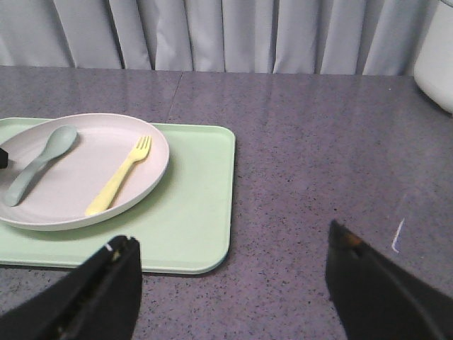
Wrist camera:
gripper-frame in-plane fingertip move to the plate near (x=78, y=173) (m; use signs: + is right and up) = (-0.195, -0.103)
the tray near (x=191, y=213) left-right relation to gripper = left
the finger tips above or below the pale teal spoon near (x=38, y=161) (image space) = below
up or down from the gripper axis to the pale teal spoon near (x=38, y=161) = down
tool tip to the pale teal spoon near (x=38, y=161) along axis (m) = 0.327
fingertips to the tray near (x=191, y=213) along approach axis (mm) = 255
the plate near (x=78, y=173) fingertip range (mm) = 389
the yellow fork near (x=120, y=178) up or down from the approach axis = down
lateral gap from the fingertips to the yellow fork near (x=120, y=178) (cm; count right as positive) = -13.4
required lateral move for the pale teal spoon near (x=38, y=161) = left
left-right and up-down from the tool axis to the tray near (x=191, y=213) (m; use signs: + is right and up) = (-0.043, -0.125)
